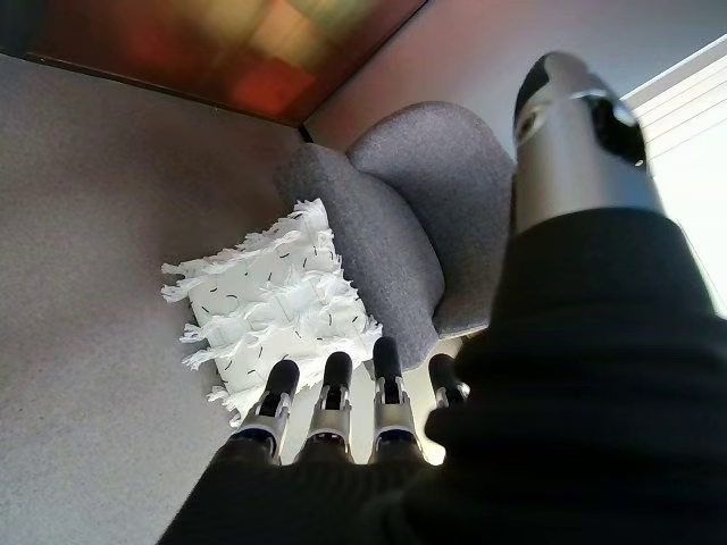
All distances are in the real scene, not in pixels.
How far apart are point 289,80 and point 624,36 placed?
1194 millimetres

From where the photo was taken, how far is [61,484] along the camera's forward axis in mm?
555

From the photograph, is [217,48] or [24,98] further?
[217,48]

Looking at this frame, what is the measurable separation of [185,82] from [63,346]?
0.944 meters

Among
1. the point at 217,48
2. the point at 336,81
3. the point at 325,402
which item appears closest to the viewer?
the point at 325,402

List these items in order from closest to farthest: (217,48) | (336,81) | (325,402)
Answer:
(325,402) < (217,48) < (336,81)

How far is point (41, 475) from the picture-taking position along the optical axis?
0.541 meters

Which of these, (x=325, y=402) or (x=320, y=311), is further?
(x=320, y=311)

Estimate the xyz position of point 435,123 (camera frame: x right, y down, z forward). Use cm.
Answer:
(23.9, -46.6, 105.1)

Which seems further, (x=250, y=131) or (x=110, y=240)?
(x=250, y=131)

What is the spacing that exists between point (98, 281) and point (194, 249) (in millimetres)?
256

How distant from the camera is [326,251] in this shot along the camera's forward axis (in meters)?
0.794

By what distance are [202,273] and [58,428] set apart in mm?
370

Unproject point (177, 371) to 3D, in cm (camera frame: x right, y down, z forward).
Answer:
(-39.3, 20.8, 77.1)

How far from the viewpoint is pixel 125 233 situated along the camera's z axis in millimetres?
819

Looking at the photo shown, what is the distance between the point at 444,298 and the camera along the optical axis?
3.641 ft

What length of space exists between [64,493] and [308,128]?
1645 millimetres

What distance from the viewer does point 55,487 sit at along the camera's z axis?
547 mm

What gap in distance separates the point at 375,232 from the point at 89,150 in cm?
71.8

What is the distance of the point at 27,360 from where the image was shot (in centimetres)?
58.7

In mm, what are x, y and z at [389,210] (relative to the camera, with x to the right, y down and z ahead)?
(100, -203, 1054)

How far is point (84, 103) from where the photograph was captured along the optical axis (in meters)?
0.884

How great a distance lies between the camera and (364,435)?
1.160 metres
